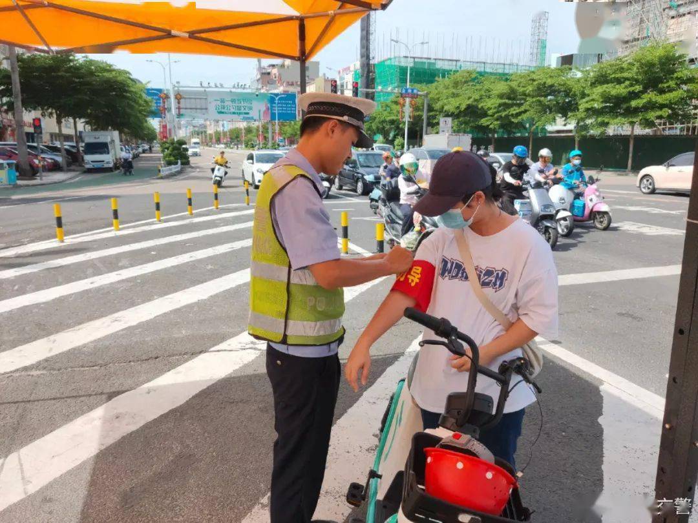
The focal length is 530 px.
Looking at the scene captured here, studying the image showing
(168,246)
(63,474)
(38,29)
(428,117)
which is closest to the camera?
(63,474)

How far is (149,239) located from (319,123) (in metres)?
9.56

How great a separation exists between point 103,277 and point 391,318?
7039mm

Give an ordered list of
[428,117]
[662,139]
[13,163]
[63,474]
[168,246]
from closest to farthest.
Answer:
[63,474] < [168,246] < [13,163] < [662,139] < [428,117]

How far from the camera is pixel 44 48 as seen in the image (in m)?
5.29

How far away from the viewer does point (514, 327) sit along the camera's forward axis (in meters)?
2.00

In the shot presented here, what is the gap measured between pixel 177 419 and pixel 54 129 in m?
76.8

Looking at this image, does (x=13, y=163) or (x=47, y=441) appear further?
(x=13, y=163)

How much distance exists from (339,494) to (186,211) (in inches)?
539

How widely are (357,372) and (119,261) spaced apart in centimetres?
801

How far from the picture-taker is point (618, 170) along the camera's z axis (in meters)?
38.2

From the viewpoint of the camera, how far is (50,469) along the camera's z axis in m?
3.28

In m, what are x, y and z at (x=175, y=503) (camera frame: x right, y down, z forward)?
(-0.96, 1.34, 2.93)

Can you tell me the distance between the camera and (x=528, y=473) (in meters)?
3.19

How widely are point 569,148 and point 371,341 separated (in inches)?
1870

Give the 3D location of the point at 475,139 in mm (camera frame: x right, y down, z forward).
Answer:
(13952, -13453, 58500)

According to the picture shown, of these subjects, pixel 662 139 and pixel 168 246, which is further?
pixel 662 139

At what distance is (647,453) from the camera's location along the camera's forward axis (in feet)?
11.2

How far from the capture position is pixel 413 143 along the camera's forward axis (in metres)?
67.1

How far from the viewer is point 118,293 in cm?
718

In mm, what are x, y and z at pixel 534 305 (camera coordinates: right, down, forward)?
(691, 163, 1977)

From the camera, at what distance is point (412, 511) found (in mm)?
1315

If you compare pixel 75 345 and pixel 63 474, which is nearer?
pixel 63 474
